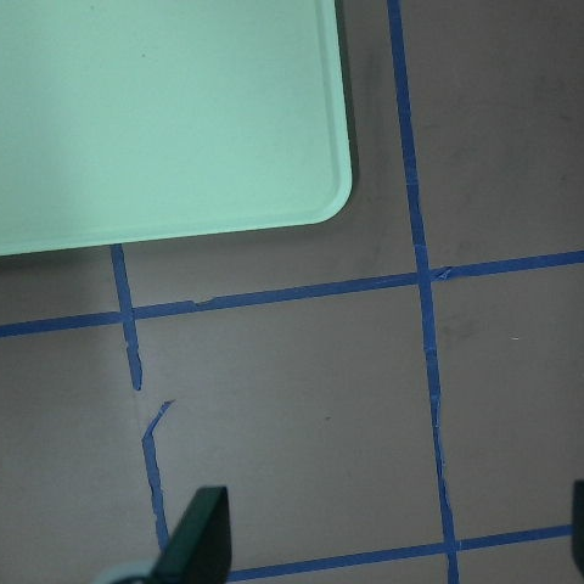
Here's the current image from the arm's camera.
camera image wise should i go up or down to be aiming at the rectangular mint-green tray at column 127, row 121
up
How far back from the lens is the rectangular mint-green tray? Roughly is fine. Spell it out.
forty-four centimetres
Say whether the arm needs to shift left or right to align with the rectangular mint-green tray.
left
